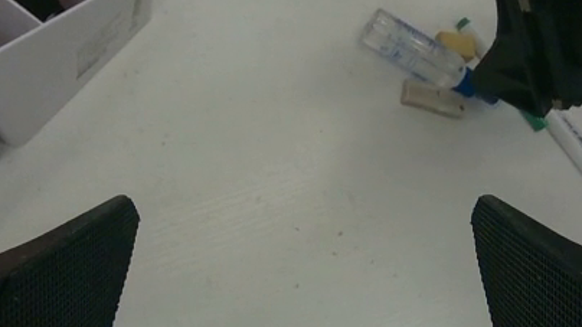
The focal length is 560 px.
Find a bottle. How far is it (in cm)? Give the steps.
Position in the image: (408, 46)
Endpoints: (412, 72), (432, 39)
Span in the image = √((432 − 412)² + (72 − 39)²) = 39 px
Physical span ≈ 3.3 cm
Depth = focal length × physical span / span in the image = 560 × 3.3 / 39 = 47.4 cm
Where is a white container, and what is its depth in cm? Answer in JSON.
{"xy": [13, 88], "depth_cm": 30.5}
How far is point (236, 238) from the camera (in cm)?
39.8
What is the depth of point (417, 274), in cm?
42.9
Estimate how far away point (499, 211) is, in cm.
12.9
